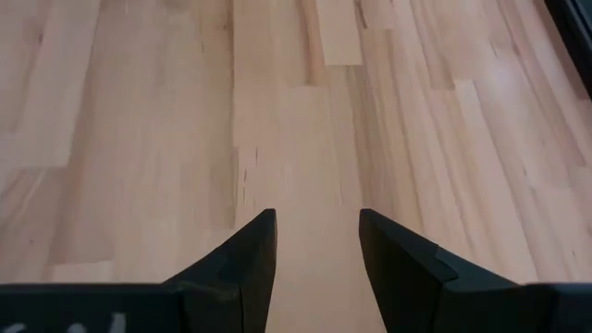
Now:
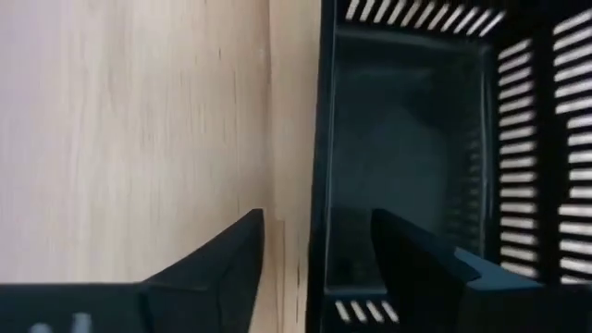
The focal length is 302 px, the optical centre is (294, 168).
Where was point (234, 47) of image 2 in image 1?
[217, 72]
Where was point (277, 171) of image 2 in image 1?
[235, 126]
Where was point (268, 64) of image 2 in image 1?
[233, 79]
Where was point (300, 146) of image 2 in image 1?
[248, 114]
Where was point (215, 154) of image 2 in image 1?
[204, 118]
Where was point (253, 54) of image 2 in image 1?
[226, 74]
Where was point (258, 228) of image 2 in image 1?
on the gripper
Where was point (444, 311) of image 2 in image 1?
on the gripper
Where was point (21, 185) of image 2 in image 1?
[109, 130]
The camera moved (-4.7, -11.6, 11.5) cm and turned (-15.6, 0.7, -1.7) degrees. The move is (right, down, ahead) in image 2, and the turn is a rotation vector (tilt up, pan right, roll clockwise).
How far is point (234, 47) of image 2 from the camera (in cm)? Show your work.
Match in image 1: (217, 72)
Lens distortion: small
Without the rotation = (217, 72) rotated by (15.6, -0.7, 1.7) degrees = (207, -33)
Shift in y = -33 - 47 = -80 px
Pixels from centre = -33 - 168 = -201 px
Depth = (focal length * move down - pixels from centre * move ahead) / shift = (302 * (-11.6) - (-201) * 11.5) / (-80) = (-3503.2 - (-2311.5)) / (-80) = -1191.7 / (-80) = 14.9 cm
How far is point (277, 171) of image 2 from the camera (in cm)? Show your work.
Match in image 1: (235, 126)
Lens distortion: small
Without the rotation = (235, 126) rotated by (15.6, -0.7, 1.7) degrees = (229, 34)
Shift in y = 34 - 171 = -137 px
Pixels from centre = 34 - 168 = -134 px
Depth = (focal length * move down - pixels from centre * move ahead) / shift = (302 * (-11.6) - (-134) * 11.5) / (-137) = (-3503.2 - (-1541)) / (-137) = -1962.2 / (-137) = 14.3 cm
